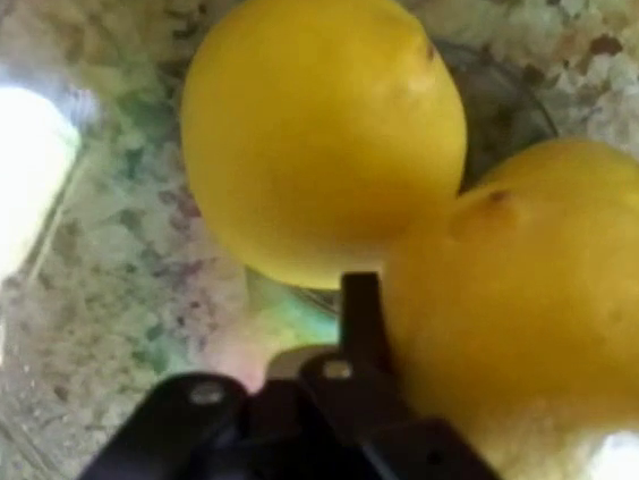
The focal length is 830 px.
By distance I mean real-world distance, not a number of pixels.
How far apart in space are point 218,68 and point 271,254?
0.131ft

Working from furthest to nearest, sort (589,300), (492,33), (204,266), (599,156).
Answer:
(204,266)
(492,33)
(599,156)
(589,300)

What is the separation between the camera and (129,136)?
0.729 ft

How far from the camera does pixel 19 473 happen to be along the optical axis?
9.06 inches

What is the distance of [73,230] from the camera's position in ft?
0.768

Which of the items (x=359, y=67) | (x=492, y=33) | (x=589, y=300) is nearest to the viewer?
(x=589, y=300)

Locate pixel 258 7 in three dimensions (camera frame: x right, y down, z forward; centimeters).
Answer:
(-1.2, -4.7, 17.1)

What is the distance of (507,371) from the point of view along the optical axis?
0.131 m

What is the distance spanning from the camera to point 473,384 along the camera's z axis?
133 millimetres

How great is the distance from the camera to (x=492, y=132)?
21.7cm

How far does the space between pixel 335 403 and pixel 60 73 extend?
0.451 feet

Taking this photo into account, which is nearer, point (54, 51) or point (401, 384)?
point (401, 384)

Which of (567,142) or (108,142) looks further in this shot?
(108,142)

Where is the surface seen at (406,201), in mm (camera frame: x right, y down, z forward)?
(18, -8, 170)

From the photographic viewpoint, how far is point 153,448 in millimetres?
104

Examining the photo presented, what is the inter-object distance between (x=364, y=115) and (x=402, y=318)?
0.043m

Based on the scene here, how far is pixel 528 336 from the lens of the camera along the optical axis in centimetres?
13.1

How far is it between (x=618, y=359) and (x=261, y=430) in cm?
5.8

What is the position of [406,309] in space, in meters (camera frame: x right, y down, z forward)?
(0.015, 0.012, 0.142)

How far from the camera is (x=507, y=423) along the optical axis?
131 millimetres

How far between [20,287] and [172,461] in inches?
6.14

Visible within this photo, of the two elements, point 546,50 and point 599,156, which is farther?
point 546,50

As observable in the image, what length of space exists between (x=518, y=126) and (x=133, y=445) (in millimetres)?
145
